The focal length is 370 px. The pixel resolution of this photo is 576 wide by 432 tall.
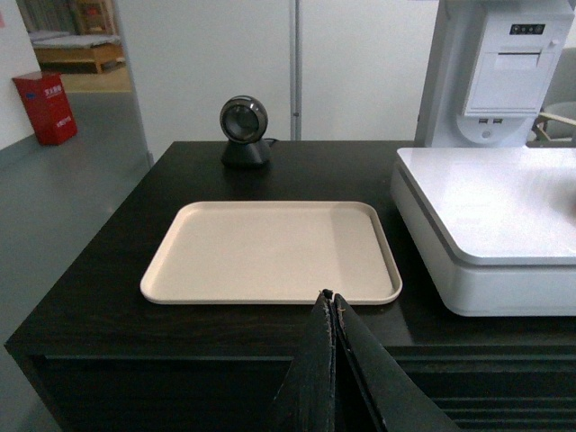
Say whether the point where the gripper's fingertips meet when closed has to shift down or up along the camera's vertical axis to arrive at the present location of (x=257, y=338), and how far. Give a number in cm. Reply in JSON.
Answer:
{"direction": "down", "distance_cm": 9.3}

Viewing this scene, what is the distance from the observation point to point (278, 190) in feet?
2.094

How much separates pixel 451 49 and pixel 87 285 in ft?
2.032

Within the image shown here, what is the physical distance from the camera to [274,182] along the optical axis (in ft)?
2.188

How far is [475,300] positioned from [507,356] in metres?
0.067

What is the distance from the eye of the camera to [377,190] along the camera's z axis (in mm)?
631

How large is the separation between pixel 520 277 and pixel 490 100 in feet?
1.130

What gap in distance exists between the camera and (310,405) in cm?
6.3

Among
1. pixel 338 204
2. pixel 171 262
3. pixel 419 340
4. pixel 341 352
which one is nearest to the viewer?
pixel 341 352

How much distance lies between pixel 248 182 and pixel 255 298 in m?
0.314

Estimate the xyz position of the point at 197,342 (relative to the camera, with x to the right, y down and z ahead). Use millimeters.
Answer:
(-98, 119, 362)

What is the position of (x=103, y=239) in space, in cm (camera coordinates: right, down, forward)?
(-27.2, 2.3, 51.3)

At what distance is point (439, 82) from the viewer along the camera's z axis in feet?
1.965

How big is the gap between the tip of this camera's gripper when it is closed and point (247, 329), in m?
0.294

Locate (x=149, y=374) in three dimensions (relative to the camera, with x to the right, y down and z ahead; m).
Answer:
(-0.153, 0.160, 0.380)

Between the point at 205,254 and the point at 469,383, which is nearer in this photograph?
the point at 469,383

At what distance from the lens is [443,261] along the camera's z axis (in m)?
0.376

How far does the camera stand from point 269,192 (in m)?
0.632

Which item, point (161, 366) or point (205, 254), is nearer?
point (161, 366)

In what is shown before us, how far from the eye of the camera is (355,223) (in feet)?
1.766

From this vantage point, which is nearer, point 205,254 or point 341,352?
point 341,352

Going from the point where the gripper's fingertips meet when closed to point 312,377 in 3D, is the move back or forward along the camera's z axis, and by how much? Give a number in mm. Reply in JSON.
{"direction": "back", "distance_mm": 31}

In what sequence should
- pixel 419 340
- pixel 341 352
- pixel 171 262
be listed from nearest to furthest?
1. pixel 341 352
2. pixel 419 340
3. pixel 171 262

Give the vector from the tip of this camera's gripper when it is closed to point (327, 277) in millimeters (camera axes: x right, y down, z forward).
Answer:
(29, 43, 337)

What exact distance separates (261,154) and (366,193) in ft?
0.747

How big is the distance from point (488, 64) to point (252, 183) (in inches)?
16.56

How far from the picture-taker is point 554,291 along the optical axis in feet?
1.141
